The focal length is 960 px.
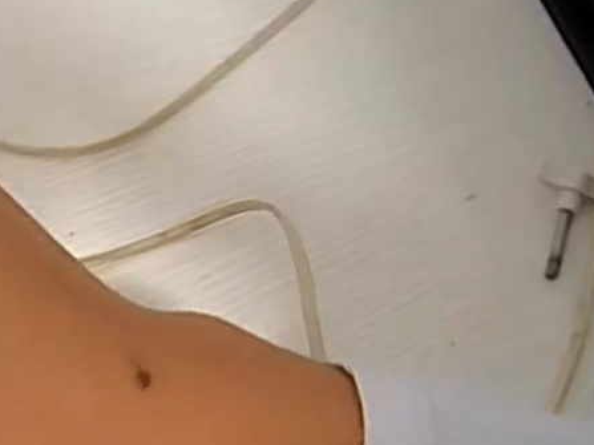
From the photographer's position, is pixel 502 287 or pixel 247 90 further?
pixel 247 90

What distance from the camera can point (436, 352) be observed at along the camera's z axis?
1.272ft

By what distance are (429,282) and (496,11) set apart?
0.479 feet

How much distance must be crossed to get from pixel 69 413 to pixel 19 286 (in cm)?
2.6

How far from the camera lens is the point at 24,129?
450 mm

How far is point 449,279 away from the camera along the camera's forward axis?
400 millimetres

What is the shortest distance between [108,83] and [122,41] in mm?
24

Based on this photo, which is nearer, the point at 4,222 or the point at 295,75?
the point at 4,222

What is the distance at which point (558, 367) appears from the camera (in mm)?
380

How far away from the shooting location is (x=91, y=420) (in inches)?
7.36

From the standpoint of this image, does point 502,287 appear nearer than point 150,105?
Yes

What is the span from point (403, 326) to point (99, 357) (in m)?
0.22

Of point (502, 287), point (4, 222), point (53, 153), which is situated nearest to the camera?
point (4, 222)

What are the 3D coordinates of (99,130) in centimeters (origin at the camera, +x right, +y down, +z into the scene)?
(-9.0, -4.2, 45.0)

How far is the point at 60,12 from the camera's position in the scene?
0.48m

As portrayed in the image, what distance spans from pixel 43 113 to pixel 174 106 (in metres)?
0.06

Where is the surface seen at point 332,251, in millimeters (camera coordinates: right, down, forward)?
(16, 12, 407)

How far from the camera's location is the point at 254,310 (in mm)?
397

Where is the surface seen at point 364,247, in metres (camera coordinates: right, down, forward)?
(0.029, 0.011, 0.408)

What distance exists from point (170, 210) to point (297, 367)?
208 mm

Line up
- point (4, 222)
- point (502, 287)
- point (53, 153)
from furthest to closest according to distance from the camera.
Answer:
point (53, 153) → point (502, 287) → point (4, 222)

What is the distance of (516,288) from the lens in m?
0.40

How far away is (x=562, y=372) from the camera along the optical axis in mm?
379
